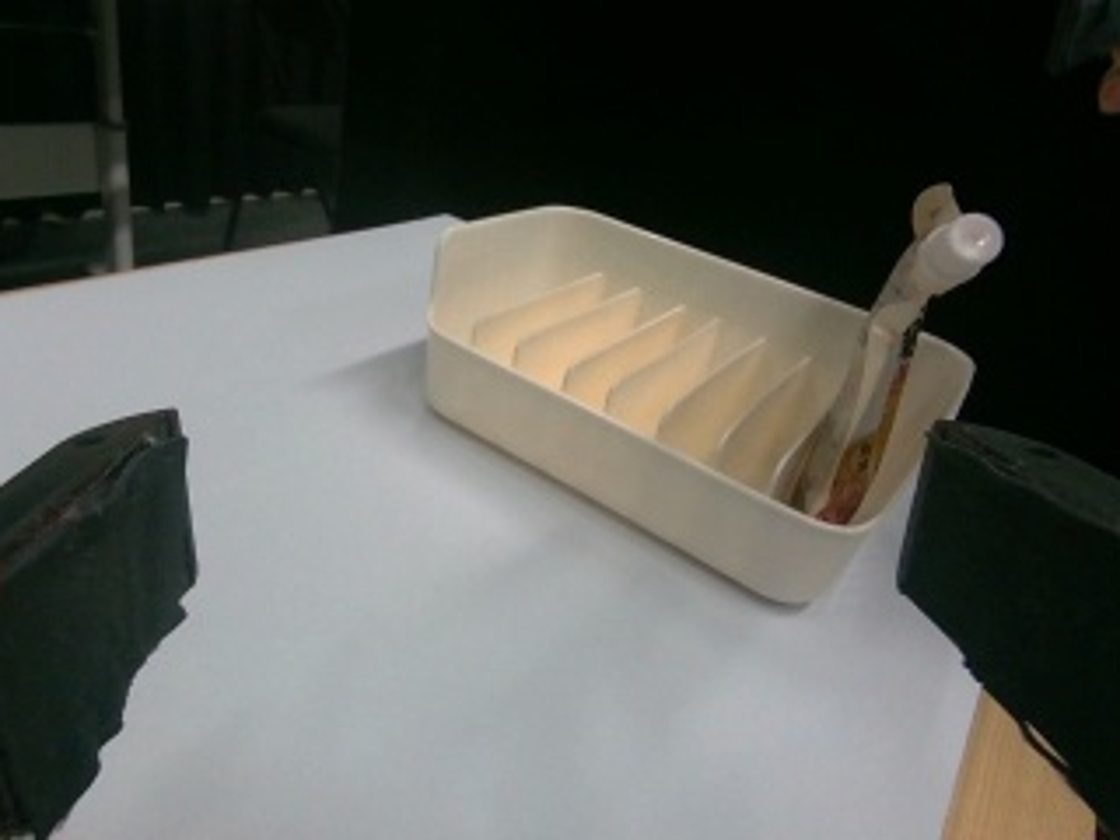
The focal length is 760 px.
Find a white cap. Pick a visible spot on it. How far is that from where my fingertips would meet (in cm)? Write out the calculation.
Where the fingertips would meet: pixel (541, 471), depth: about 11.4 cm
White cap: pixel (957, 250), depth: about 25.2 cm
Ahead = object depth - fingertip depth = 25.2 - 11.4 = 13.8 cm
Right of the fingertips: about 15.1 cm
Down from the fingertips: about -6.4 cm
Straight-line distance = sqrt(ahead^2 + right^2 + down^2) = sqrt(13.8^2 + 15.1^2 + (-6.4)^2) = 21.4 cm
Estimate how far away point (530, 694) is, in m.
0.258
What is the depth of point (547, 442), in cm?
35.2
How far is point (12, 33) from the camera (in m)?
1.799
